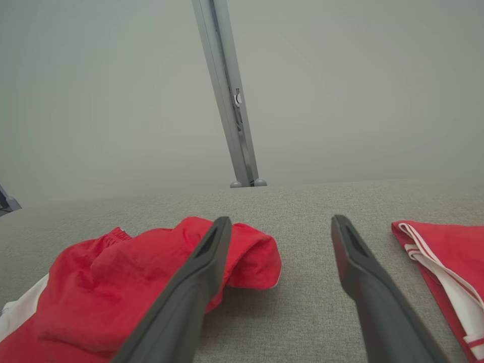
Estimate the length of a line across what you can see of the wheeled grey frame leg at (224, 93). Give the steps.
Physical size ~ 7.4 cm
Edges: (214, 95), (242, 90)
Apparent size = sqrt((242 - 214)**2 + (95 - 90)**2) = 28 px
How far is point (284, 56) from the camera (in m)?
0.58
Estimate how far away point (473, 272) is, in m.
0.21
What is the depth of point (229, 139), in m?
0.70
